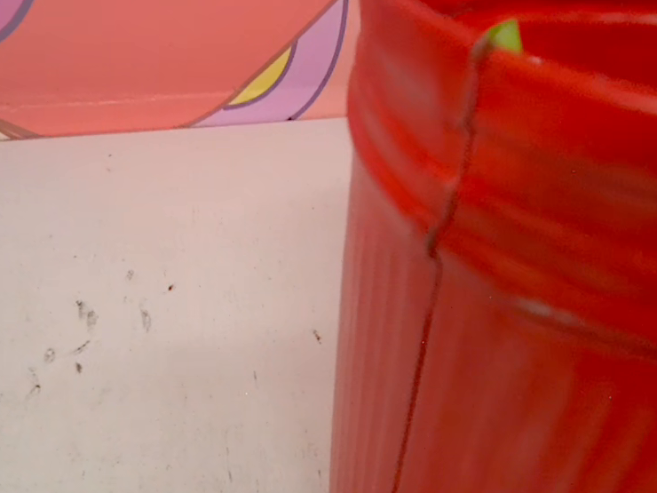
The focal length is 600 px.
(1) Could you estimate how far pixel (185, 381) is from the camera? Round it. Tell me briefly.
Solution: In camera coordinates, pixel (185, 381) has a depth of 9in.
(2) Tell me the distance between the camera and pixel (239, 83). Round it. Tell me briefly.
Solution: The camera's distance to pixel (239, 83) comes out to 16in.
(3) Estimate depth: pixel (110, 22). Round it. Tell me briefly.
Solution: The estimated depth of pixel (110, 22) from the camera is 15in.
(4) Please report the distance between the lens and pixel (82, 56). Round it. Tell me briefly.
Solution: The distance from the camera to pixel (82, 56) is 15in.
